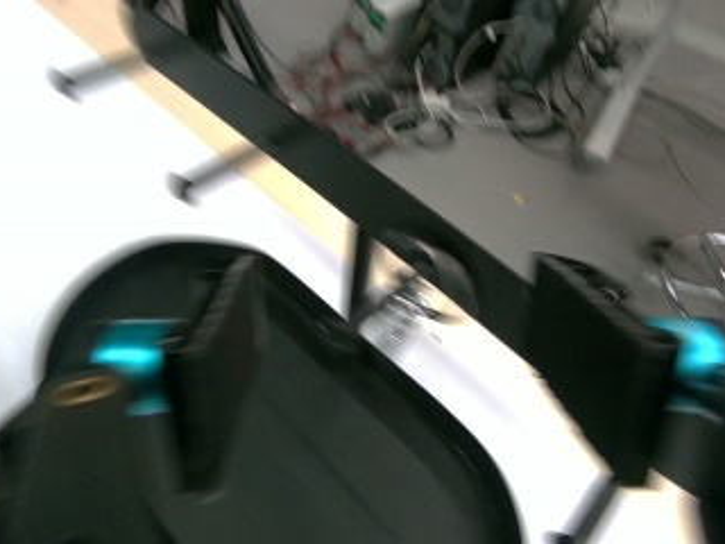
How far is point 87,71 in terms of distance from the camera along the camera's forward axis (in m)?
0.440

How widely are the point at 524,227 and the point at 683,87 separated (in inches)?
38.86

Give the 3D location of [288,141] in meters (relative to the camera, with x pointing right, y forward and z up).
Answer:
(-0.025, 0.164, 0.044)

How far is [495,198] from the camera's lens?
1.392 metres

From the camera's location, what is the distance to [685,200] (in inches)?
57.96

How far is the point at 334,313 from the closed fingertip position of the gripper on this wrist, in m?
0.192

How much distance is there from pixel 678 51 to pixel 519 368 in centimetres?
212.7

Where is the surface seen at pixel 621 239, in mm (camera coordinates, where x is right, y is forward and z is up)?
(703, 1363, 89)

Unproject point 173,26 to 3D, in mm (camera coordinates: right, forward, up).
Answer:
(-68, 172, 88)

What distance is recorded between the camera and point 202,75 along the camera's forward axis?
6.86 inches

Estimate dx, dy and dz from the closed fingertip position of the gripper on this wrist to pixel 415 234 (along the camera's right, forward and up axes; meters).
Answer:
(0.012, 0.037, 0.018)

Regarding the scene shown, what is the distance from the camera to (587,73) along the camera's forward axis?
172.3 cm

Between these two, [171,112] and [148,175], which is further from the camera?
[171,112]

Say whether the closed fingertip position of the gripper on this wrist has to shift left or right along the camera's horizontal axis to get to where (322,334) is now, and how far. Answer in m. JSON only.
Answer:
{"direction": "left", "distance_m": 0.030}

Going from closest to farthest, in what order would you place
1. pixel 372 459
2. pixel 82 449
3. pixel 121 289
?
pixel 82 449 < pixel 372 459 < pixel 121 289

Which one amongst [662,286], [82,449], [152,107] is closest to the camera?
[82,449]

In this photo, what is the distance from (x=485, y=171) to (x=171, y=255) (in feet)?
4.102

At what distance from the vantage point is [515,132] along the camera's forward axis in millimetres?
1544

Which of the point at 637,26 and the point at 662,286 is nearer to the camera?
the point at 662,286

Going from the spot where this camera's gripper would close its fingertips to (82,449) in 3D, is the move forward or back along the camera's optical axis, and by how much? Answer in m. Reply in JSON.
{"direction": "back", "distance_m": 0.059}

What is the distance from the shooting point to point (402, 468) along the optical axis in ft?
0.932

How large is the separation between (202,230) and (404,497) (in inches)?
8.91

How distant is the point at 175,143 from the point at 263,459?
0.266 m

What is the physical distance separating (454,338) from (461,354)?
0.040 feet

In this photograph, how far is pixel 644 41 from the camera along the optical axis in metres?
1.708

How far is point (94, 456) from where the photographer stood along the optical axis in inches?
2.11

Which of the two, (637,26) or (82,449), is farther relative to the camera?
(637,26)
